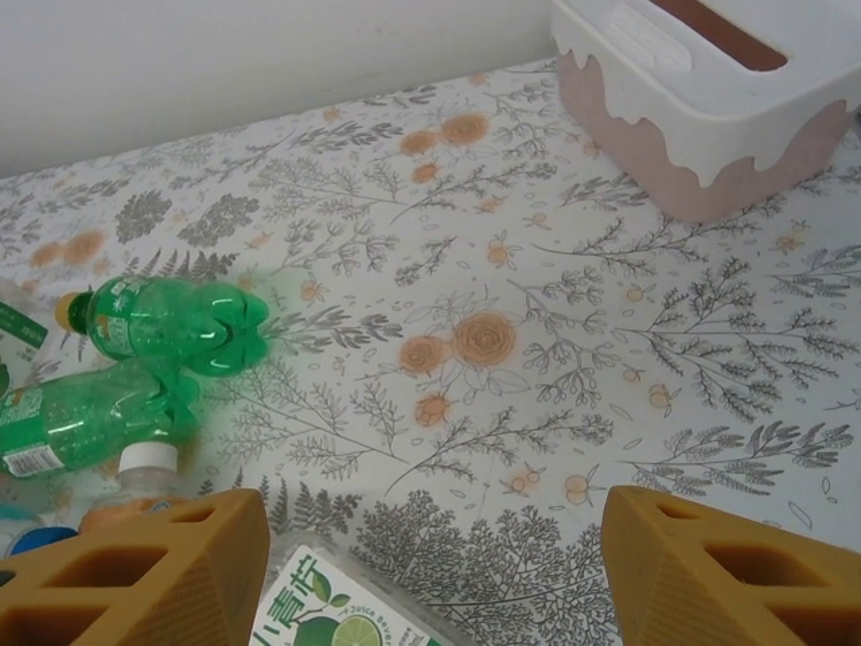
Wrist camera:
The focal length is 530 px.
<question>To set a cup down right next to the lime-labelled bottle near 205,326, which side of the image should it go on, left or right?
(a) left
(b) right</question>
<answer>a</answer>
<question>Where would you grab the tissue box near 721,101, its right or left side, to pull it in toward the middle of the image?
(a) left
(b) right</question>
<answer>a</answer>
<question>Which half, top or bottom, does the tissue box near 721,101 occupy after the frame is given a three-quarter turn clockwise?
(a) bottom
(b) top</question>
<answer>b</answer>
